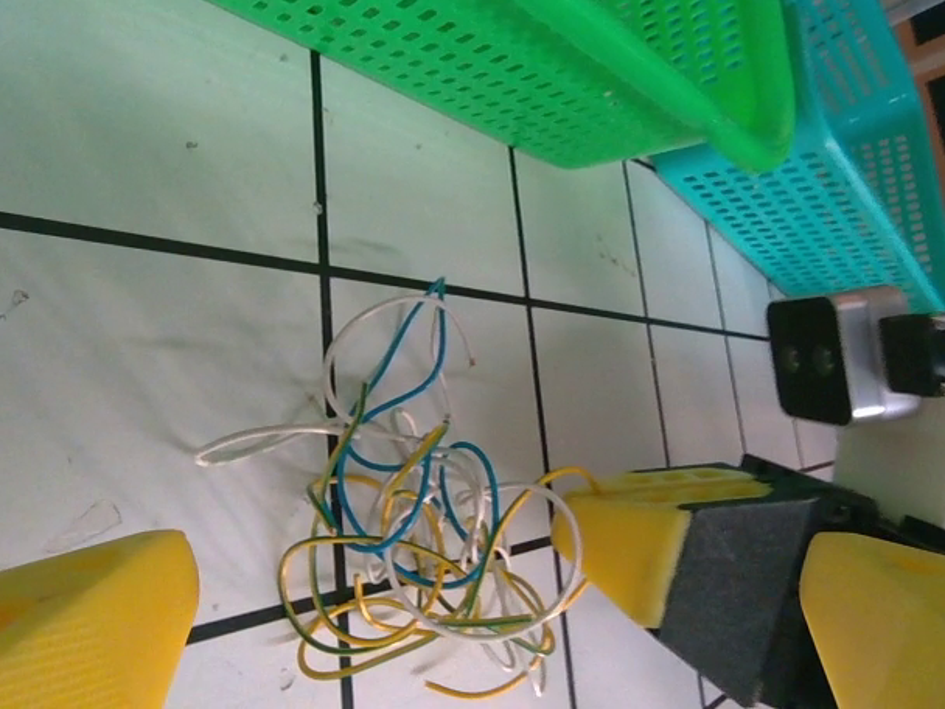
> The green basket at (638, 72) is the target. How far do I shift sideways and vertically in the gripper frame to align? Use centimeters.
Right 4.0 centimeters; up 6.3 centimeters.
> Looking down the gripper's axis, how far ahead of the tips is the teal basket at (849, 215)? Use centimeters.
28.6 centimeters.
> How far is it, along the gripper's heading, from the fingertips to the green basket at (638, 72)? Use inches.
4.6 inches.
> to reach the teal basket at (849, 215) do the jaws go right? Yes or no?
Yes.
